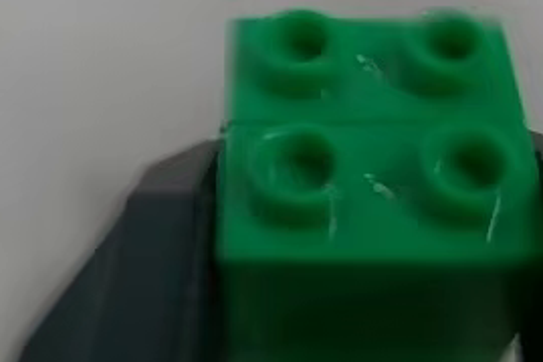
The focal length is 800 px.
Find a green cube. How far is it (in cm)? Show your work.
Pixel: (384, 245)
Endpoints: (219, 209), (541, 209)
Span in pixels = 541 - 219 = 322 px
True span ≈ 3.1 cm
Distance = focal length * true span / span in pixels = 800 * 3.1 / 322 = 7.7 cm
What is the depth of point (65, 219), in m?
0.115
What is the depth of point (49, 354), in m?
0.063
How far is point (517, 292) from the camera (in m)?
0.079
